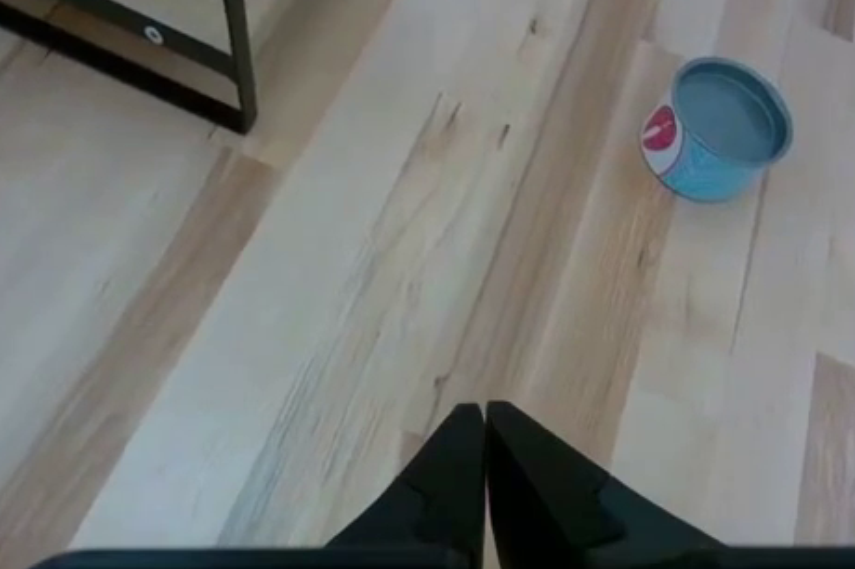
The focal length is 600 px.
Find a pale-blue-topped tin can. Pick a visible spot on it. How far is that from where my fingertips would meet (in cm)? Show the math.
Where the fingertips would meet: at (483, 429), depth ~ 11.0 cm
Pale-blue-topped tin can: at (716, 132), depth ~ 29.3 cm
Forward = object depth - fingertip depth = 29.3 - 11.0 = 18.3 cm
Right of the fingertips ~ 13.1 cm
Down from the fingertips ~ -11.2 cm
Total distance = sqrt(forward**2 + right**2 + down**2) = sqrt(18.3**2 + 13.1**2 + (-11.2)**2) = 25.1 cm
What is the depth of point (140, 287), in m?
0.24
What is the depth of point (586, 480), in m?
0.07
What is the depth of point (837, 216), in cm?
32.5
